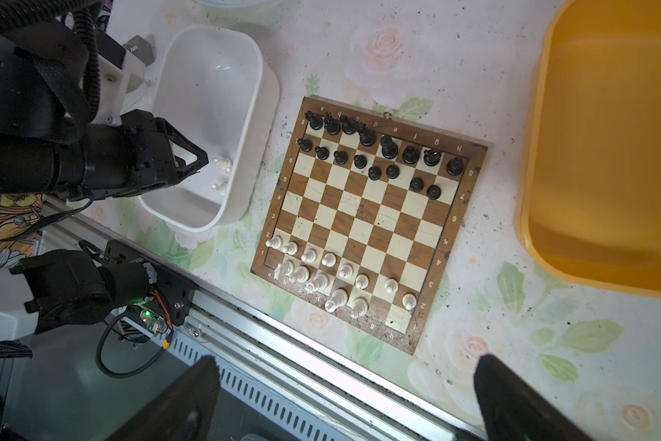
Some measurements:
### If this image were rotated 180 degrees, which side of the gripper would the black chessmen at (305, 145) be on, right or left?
Right

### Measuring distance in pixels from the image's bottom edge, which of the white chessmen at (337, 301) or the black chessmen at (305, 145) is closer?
The white chessmen

